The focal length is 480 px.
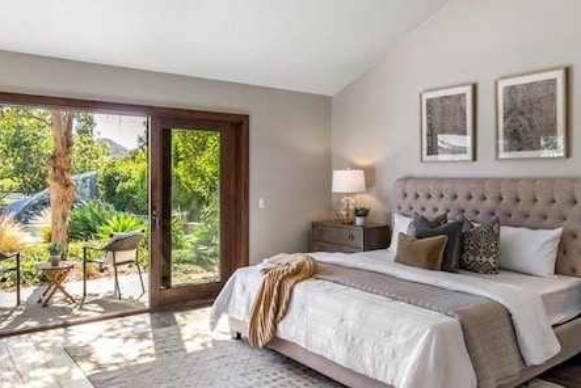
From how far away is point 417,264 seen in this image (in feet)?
11.9

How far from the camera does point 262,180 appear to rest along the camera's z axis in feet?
17.7

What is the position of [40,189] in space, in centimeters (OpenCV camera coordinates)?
(-342, -6, 647)

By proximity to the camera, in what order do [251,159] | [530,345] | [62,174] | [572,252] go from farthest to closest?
[62,174] → [251,159] → [572,252] → [530,345]

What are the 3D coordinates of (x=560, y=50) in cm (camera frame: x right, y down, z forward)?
(212, -112, 398)

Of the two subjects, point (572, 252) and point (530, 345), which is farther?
point (572, 252)

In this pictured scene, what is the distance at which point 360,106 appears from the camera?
5.66m

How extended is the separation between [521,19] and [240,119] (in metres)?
2.74

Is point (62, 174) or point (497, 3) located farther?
point (62, 174)

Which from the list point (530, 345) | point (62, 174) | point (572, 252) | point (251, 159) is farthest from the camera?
point (62, 174)

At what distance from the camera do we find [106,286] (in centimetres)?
607

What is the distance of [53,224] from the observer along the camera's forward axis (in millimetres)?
6474

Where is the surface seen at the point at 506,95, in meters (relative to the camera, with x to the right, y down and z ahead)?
(1.85, -0.84, 4.29)

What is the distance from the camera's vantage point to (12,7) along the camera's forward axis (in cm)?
347

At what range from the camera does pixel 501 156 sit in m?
4.35

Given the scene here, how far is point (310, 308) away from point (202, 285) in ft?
7.98

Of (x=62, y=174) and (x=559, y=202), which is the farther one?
(x=62, y=174)

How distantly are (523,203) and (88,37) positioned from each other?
382cm

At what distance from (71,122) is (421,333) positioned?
582cm

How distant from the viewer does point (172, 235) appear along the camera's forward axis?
16.2 ft

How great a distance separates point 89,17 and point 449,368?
3491mm

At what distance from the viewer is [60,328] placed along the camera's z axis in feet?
13.7

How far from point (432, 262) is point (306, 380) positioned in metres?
1.29
